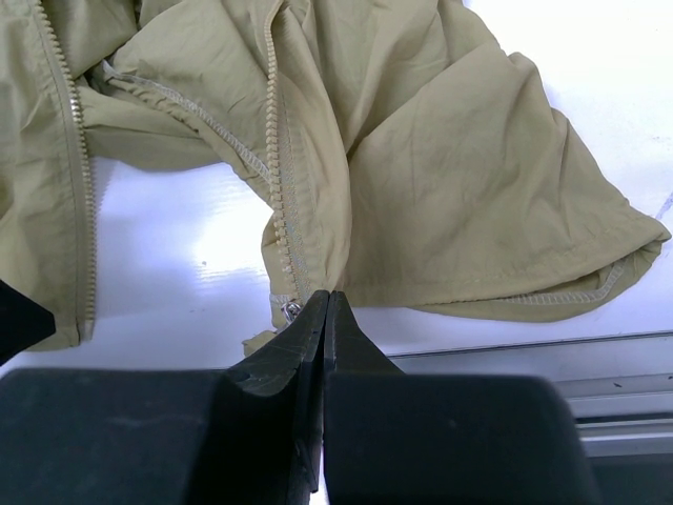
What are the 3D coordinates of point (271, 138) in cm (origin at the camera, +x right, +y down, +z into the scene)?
(-3.7, -5.5, 20.6)

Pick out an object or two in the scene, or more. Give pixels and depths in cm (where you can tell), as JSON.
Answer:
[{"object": "metal zipper slider", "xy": [288, 309]}, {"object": "jacket", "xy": [422, 157], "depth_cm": 20.7}]

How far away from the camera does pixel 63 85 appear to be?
238 mm

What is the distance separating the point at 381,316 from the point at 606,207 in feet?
0.405

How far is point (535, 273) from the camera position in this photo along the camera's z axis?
20.2 cm

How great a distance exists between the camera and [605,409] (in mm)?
206

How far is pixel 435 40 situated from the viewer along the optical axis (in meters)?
0.213

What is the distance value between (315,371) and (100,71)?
0.253 metres

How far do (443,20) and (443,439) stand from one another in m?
0.234

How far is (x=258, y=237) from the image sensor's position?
0.239 meters

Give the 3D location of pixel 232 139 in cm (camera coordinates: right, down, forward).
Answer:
(-6.4, -6.2, 23.4)

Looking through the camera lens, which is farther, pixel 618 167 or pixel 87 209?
pixel 87 209

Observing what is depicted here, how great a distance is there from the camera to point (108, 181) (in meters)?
0.257

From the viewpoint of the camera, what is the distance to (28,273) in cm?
25.0

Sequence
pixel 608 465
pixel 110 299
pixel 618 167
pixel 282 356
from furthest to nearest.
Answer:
1. pixel 110 299
2. pixel 618 167
3. pixel 608 465
4. pixel 282 356

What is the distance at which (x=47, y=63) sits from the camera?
0.774 ft

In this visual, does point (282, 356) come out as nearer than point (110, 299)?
Yes

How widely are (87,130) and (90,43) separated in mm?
50
